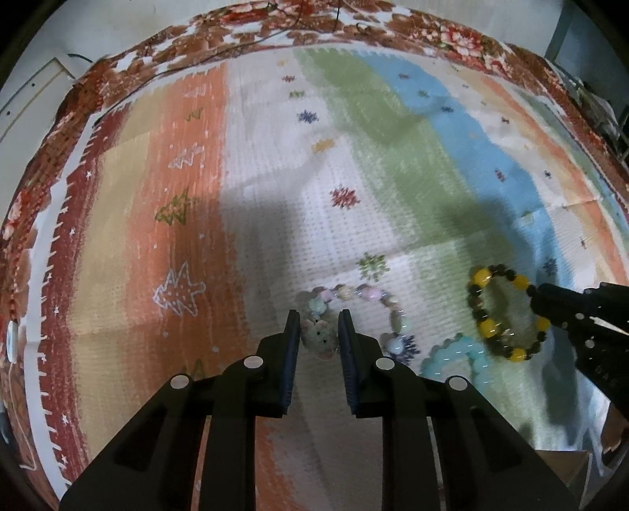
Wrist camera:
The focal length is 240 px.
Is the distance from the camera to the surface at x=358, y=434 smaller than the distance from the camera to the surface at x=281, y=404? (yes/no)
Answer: No
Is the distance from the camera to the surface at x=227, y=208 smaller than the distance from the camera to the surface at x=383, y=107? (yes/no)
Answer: Yes
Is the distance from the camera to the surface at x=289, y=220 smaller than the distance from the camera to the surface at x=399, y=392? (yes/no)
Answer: No
